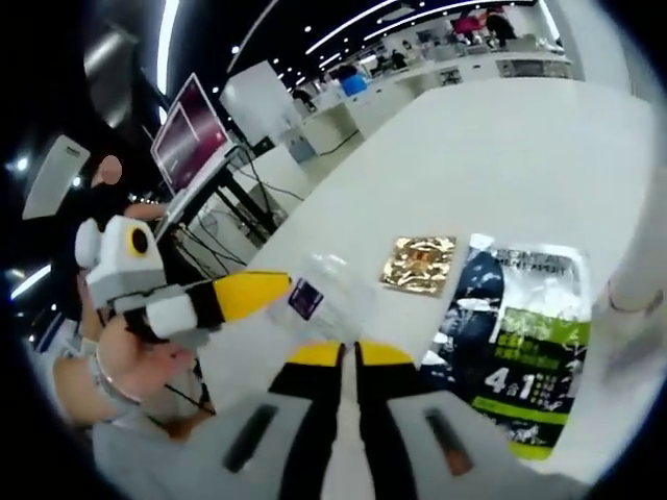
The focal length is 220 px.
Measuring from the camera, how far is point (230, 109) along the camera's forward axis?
3.599m

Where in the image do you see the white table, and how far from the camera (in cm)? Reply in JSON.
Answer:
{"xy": [500, 155], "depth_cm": 23.1}

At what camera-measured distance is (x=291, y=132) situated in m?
3.773

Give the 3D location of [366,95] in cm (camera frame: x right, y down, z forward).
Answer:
(26.3, -182.9, 220.7)

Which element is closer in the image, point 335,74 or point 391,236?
point 391,236

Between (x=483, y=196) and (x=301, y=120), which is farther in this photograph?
(x=301, y=120)

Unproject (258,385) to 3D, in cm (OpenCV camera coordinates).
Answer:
(-9.2, 15.1, 18.5)

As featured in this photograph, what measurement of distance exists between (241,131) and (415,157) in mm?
4993

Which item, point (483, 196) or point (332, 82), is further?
point (332, 82)

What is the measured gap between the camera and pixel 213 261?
1584mm

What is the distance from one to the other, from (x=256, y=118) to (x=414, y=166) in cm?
446.8

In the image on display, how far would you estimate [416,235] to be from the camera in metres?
0.224

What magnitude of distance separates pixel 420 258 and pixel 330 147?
3.737 metres

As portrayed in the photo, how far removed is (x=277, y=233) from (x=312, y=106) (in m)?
3.980

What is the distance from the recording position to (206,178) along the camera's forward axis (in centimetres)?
33.8

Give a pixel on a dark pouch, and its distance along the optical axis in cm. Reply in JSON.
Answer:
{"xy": [516, 333], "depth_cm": 10.4}

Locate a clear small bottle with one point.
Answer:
[323, 297]

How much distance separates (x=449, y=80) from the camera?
2796mm

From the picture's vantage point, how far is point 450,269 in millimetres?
174

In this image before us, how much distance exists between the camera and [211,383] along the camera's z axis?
0.218m
